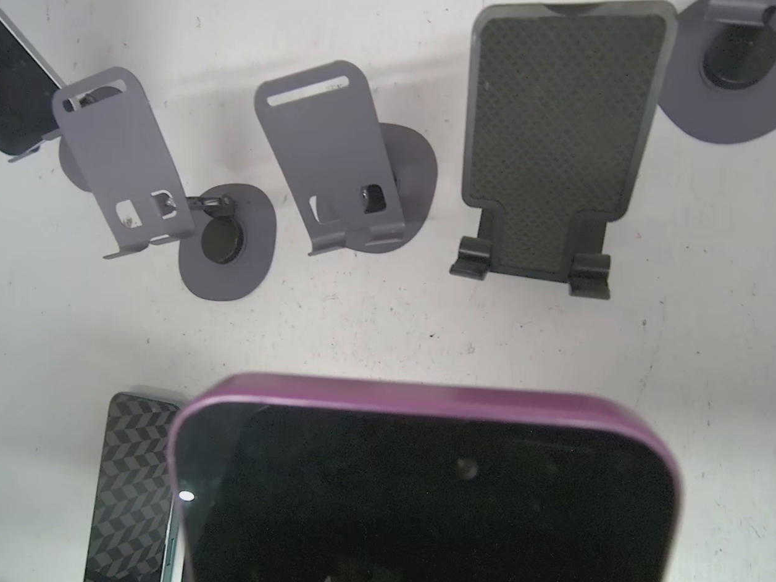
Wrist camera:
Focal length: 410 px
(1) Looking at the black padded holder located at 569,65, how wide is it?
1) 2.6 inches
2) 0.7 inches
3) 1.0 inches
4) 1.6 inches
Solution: 1)
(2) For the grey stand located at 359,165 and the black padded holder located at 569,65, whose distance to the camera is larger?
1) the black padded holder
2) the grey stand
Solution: 2)
